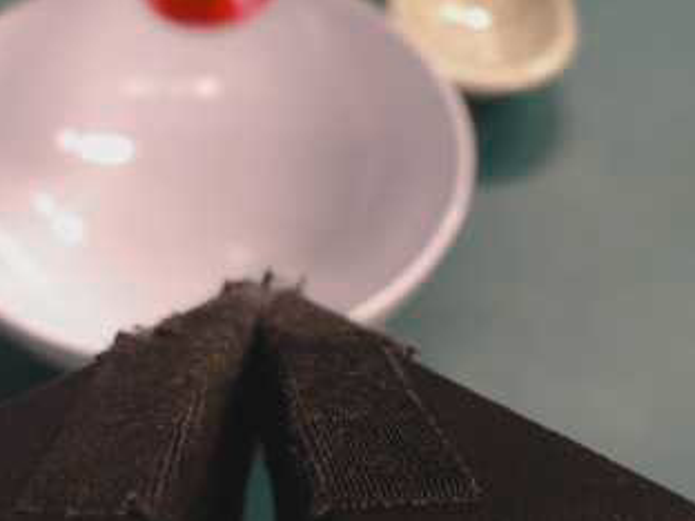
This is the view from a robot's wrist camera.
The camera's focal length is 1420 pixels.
Is the separation between the bowl at (x=45, y=250) and the camera under 9 inches? True or false?
Answer:
False
Pixel (x=201, y=350) or pixel (x=589, y=417): which one is farther away from the camera?
Answer:
Pixel (x=589, y=417), it's more distant.
Report the depth value at pixel (x=190, y=482).
Answer:
The depth is 3.2 inches.
As seen in the photo, which lies farther from the camera: pixel (x=582, y=234) or pixel (x=174, y=468)?
Answer:
Probably pixel (x=582, y=234).
How far into the scene is pixel (x=475, y=161), counting from the camera?
Answer:
About 16.8 inches.
Distance of pixel (x=317, y=355) from the lens?
Answer:
Maybe 3.7 inches.
